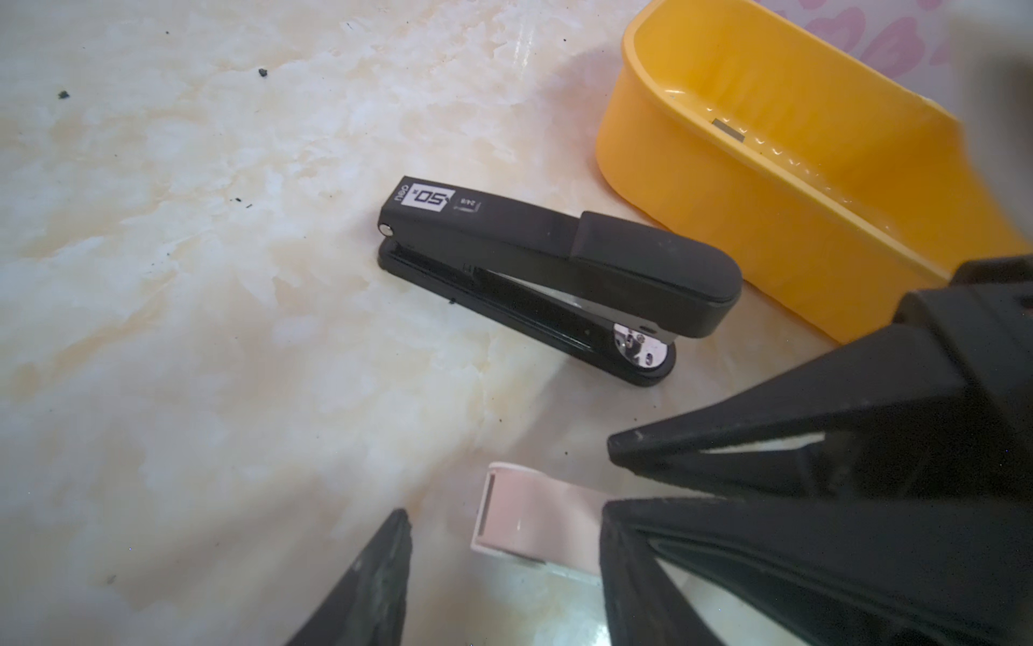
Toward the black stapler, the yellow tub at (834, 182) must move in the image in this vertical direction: down.
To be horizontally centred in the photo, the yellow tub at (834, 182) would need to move left.
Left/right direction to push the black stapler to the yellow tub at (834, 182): right.
